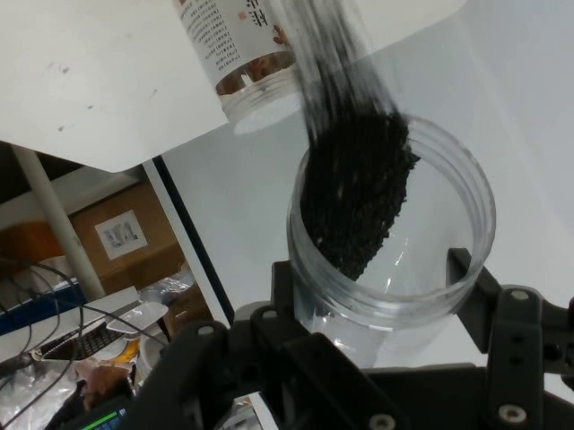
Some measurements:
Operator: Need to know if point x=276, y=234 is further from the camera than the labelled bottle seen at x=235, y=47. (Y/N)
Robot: Y
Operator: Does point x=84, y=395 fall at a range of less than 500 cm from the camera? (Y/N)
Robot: Y
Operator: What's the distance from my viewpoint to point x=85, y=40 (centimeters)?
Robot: From where the picture was taken, point x=85, y=40 is about 41.7 cm away.
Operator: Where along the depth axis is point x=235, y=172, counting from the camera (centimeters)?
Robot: Along the camera's viewing axis, point x=235, y=172 is 113.7 cm out.
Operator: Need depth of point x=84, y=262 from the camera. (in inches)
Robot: From the lens, point x=84, y=262 is about 45.1 in away.
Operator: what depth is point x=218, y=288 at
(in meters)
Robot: Looking through the camera, point x=218, y=288 is about 0.962 m away.
